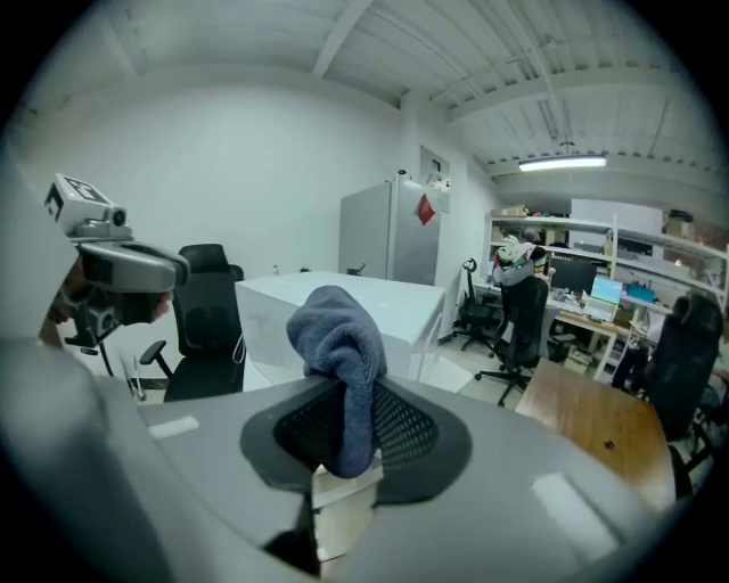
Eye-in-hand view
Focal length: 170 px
Camera distance of pixel (497, 380)?
Answer: Roughly 1.31 meters
Who's closer to the camera, pixel (353, 267) or pixel (475, 380)?
Answer: Pixel (353, 267)
Which object, pixel (374, 134) or pixel (513, 312), has more distance to the camera?
Answer: Pixel (374, 134)
